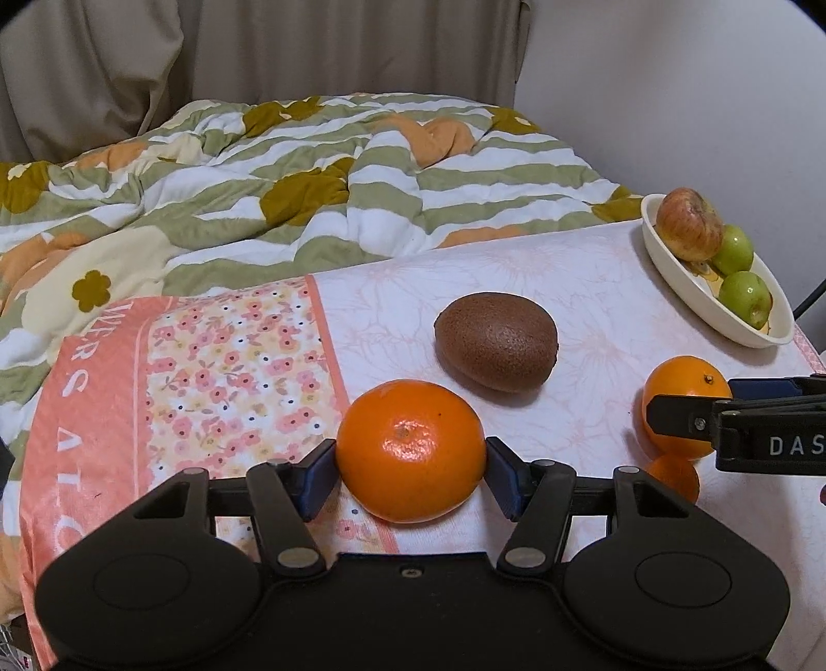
I want to know how far the brown kiwi at (497, 338) is from the camera. Answer: ~17.3cm
the brown kiwi at (497, 338), width Answer: ~6.1cm
